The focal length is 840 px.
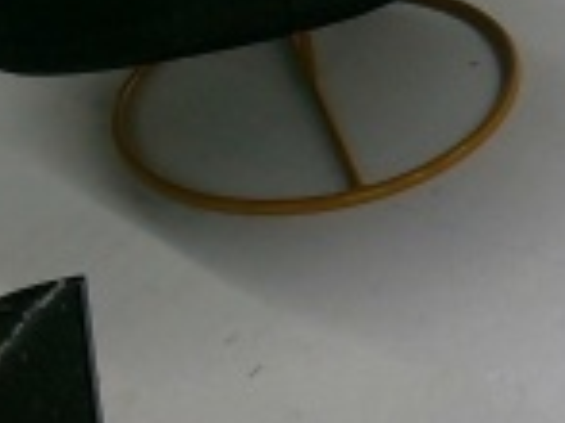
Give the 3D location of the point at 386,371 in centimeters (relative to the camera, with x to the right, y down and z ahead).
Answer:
(2.7, 4.1, 20.9)

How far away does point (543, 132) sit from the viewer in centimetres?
27.5

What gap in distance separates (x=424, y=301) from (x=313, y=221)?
51 mm

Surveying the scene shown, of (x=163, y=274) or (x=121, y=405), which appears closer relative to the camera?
(x=121, y=405)

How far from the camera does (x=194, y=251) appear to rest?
261 mm

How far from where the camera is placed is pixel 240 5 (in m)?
0.163

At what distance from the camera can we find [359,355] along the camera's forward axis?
21.5cm

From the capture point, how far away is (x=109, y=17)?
0.580 ft

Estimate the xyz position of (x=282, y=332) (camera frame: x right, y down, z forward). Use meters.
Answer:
(0.000, 0.033, 0.227)

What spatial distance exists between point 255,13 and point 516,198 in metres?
0.123

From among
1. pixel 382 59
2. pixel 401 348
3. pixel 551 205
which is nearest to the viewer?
pixel 401 348

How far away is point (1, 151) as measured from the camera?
0.328 m

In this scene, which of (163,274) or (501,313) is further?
(163,274)

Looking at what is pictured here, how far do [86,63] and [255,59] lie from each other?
0.171 metres

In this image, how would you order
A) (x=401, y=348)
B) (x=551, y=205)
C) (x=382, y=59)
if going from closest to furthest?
1. (x=401, y=348)
2. (x=551, y=205)
3. (x=382, y=59)

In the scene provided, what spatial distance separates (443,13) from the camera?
1.147 ft

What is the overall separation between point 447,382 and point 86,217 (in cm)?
14.1

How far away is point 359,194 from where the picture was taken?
0.261 m

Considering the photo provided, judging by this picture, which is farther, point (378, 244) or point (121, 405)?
point (378, 244)

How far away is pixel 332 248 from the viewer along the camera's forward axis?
0.250 meters

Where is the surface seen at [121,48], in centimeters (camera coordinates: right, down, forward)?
(-3.2, -3.3, 17.5)

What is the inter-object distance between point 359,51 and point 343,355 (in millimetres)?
159

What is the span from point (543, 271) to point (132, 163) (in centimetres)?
14.7
